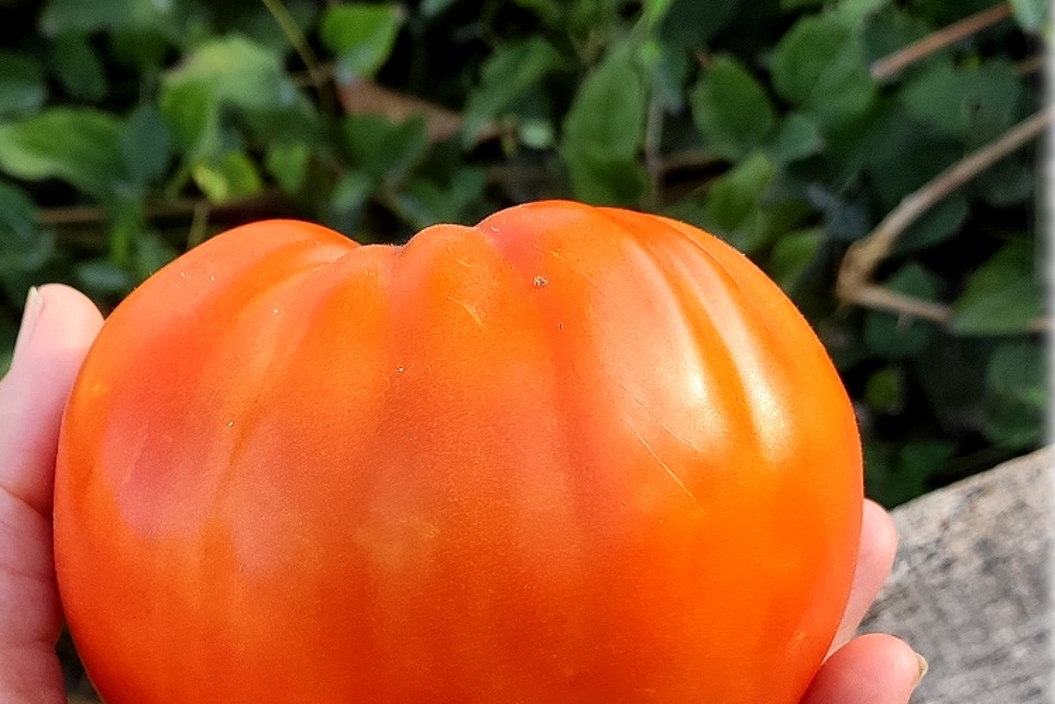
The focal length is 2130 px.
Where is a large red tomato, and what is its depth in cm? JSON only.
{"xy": [457, 555], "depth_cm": 25.6}
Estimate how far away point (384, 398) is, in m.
0.26
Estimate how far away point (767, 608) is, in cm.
27.2
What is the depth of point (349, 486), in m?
0.26
